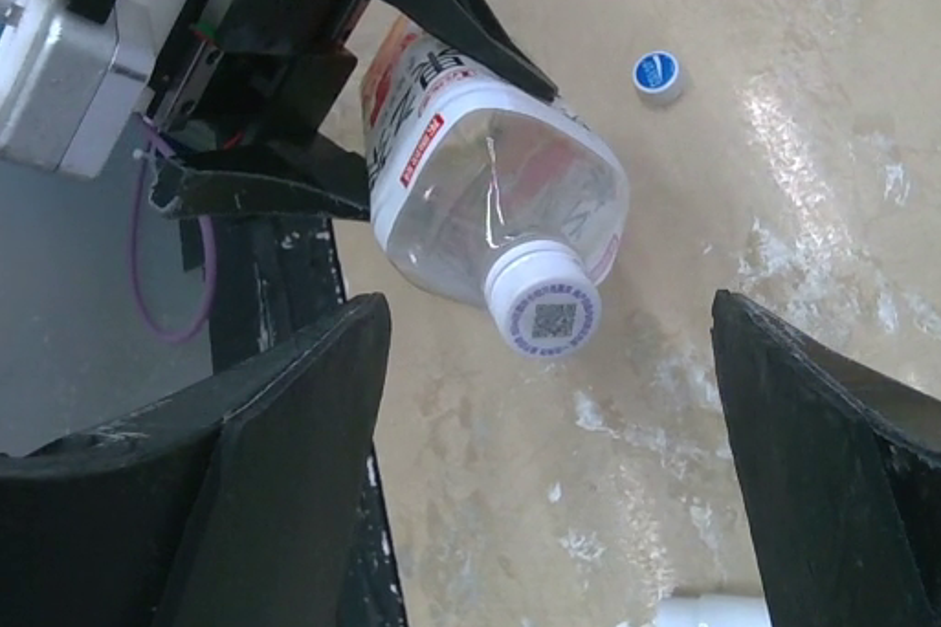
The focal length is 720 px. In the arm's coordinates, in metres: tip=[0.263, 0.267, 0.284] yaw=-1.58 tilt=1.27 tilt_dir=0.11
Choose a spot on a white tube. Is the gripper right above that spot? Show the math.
White tube: at (712, 622)
Where the gripper would land: (720, 427)
Error right in the image ~ -0.007 m
Error up in the image ~ -0.090 m
Image right, in the arm's axes = (cos(yaw), sin(yaw)) = (cos(-1.58), sin(-1.58)) = (-0.009, -1.000)
Image up, in the arm's axes = (-sin(yaw), cos(yaw)) = (1.000, -0.009)
Move = error right * image right + error up * image up = -0.007 * (-0.009, -1.000) + (-0.090) * (1.000, -0.009) = (-0.090, 0.008) m
Goal = tip + move = (0.263, 0.267) + (-0.090, 0.008) = (0.173, 0.275) m
Distance to move = sqrt((-0.090)**2 + 0.008**2) = 0.090 m
Lined up (within 0.02 m)? 0.090 >= 0.02, so no
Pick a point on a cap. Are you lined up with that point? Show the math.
Cap: at (542, 294)
Where the gripper would land: (720, 427)
Error right in the image ~ -0.016 m
Error up in the image ~ 0.015 m
Image right, in the arm's axes = (cos(yaw), sin(yaw)) = (cos(-1.58), sin(-1.58)) = (-0.009, -1.000)
Image up, in the arm's axes = (-sin(yaw), cos(yaw)) = (1.000, -0.009)
Move = error right * image right + error up * image up = -0.016 * (-0.009, -1.000) + 0.015 * (1.000, -0.009) = (0.015, 0.016) m
Goal = tip + move = (0.263, 0.267) + (0.015, 0.016) = (0.278, 0.283) m
Distance to move = sqrt(0.015**2 + 0.016**2) = 0.022 m
Lined up (within 0.02 m)? 0.022 >= 0.02, so no
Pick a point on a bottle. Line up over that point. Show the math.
Bottle: at (499, 200)
Where the gripper would land: (720, 427)
Error right in the image ~ -0.034 m
Error up in the image ~ 0.049 m
Image right, in the arm's axes = (cos(yaw), sin(yaw)) = (cos(-1.58), sin(-1.58)) = (-0.009, -1.000)
Image up, in the arm's axes = (-sin(yaw), cos(yaw)) = (1.000, -0.009)
Move = error right * image right + error up * image up = -0.034 * (-0.009, -1.000) + 0.049 * (1.000, -0.009) = (0.049, 0.034) m
Goal = tip + move = (0.263, 0.267) + (0.049, 0.034) = (0.312, 0.301) m
Distance to move = sqrt(0.049**2 + 0.034**2) = 0.060 m
Lined up already (within 0.02 m)? 0.060 >= 0.02, so no
